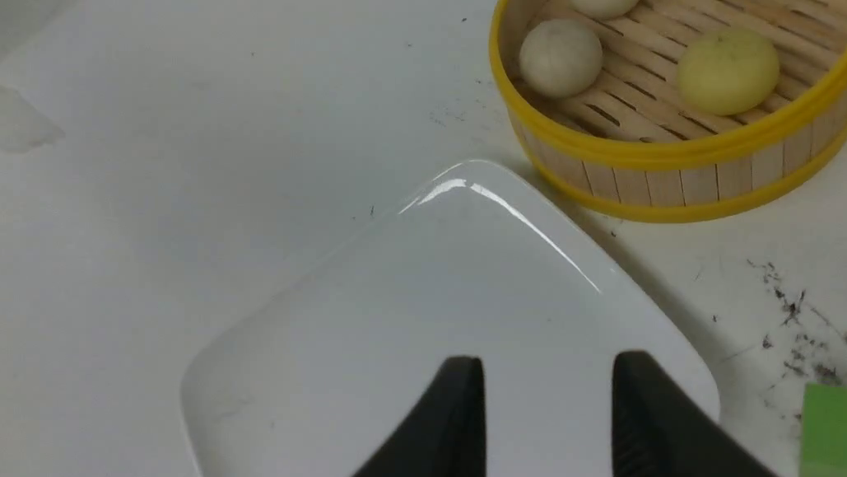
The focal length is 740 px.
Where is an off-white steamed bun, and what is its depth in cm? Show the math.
Location: (560, 53)
Edge pixels: (518, 58), (602, 58)
Span in pixels = 602 - 518 = 84 px
Physical span: about 5.0 cm
Distance from the camera = focal length * physical span / span in pixels = 740 * 5.0 / 84 = 44.0 cm
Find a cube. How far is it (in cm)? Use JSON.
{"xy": [846, 418], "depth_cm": 31.1}
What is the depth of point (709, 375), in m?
0.35
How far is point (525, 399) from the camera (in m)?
0.39
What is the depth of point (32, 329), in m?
0.52
